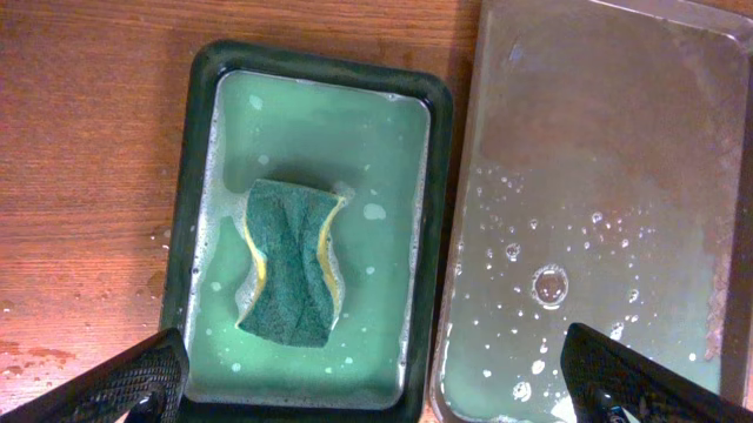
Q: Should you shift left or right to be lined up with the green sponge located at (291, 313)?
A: left
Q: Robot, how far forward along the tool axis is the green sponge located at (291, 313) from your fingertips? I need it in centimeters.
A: 14.2 centimeters
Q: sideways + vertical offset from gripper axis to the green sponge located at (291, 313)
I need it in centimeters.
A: left 6.2 centimeters / down 11.3 centimeters
